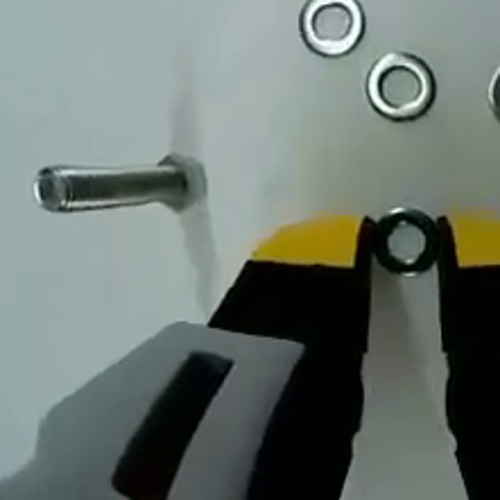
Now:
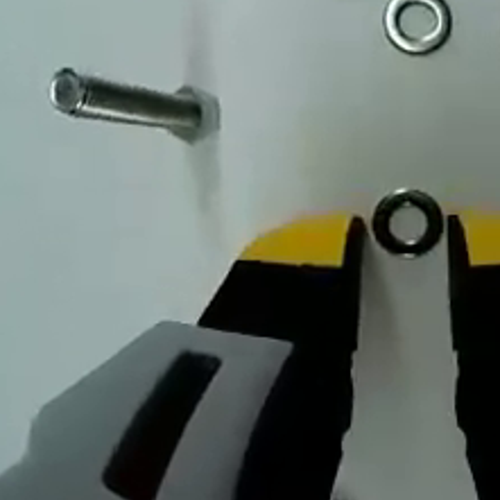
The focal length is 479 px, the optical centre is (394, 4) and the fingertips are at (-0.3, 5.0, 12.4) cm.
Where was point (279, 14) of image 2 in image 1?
[261, 71]
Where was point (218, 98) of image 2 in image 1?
[203, 163]
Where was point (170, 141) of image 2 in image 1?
[159, 205]
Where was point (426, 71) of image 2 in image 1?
[411, 135]
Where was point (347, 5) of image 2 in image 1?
[328, 70]
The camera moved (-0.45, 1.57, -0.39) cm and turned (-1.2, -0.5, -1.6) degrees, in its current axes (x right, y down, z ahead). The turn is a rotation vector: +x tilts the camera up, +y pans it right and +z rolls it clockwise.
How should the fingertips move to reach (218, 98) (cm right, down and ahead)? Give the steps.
Same point in image 1: (203, 163)
Lens distortion: too large to triangulate
Estimated depth ≈ 13.5 cm
Right of the camera ≈ -5.3 cm
Down from the camera ≈ 2.8 cm
Offset = (right, down, depth) − fingertips = (-5.3, 2.8, 13.5) − (-0.3, 5.0, 12.4) = (-5.0, -2.2, 1.1) cm
Between the fingers? no
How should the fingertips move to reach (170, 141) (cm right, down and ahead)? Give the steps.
Same point in image 1: (159, 205)
Lens distortion: too large to triangulate
Estimated depth ≈ 13.1 cm
Right of the camera ≈ -6.8 cm
Down from the camera ≈ 4.2 cm
Offset = (right, down, depth) − fingertips = (-6.8, 4.2, 13.1) − (-0.3, 5.0, 12.4) = (-6.5, -0.8, 0.7) cm
Between the fingers? no
